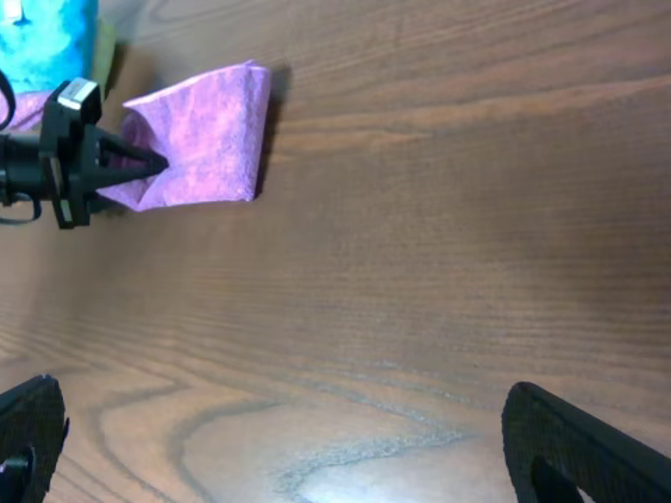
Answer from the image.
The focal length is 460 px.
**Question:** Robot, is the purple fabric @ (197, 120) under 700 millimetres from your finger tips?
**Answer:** yep

